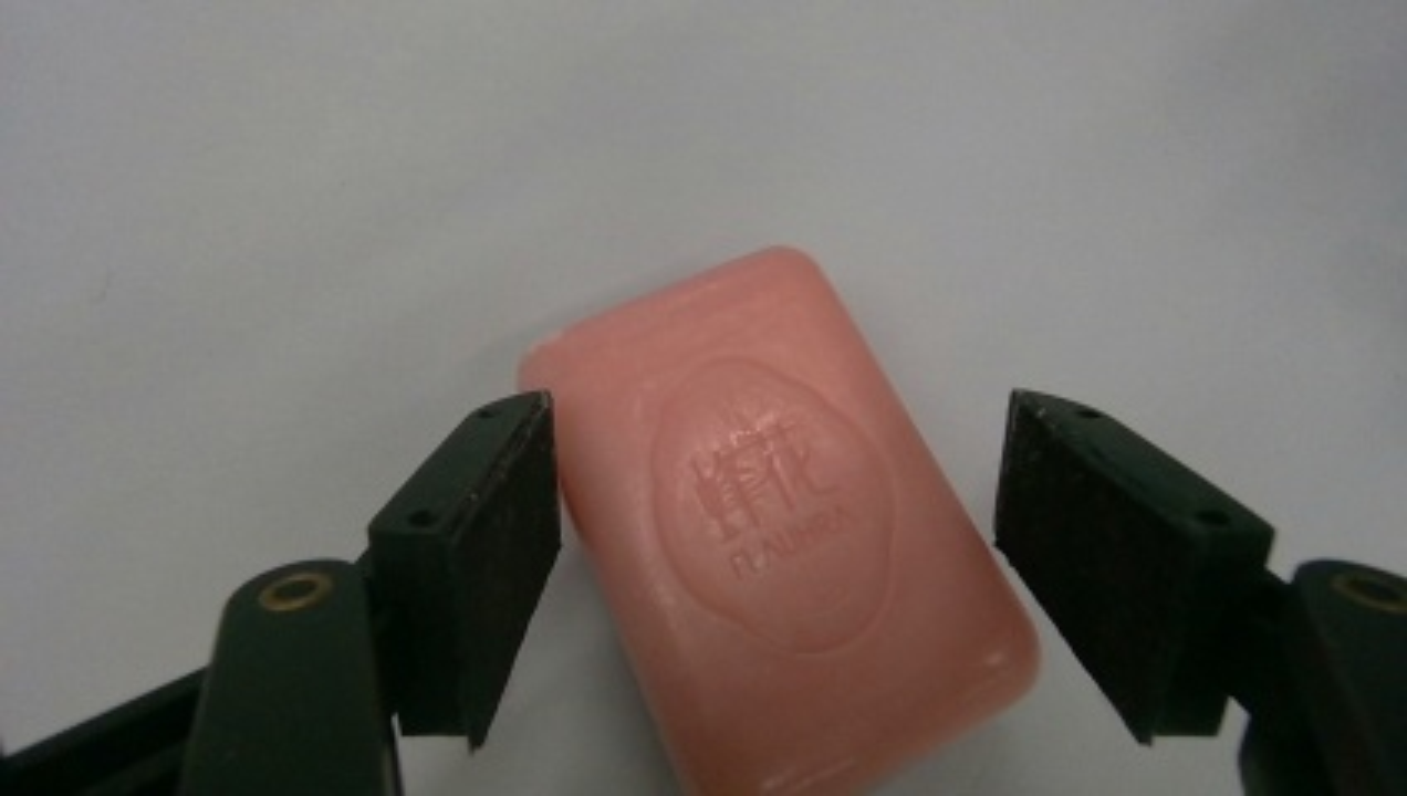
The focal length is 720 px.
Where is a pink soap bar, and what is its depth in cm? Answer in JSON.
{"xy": [827, 635], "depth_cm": 9.4}
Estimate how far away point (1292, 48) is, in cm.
17.1
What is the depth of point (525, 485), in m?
0.080
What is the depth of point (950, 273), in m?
0.145
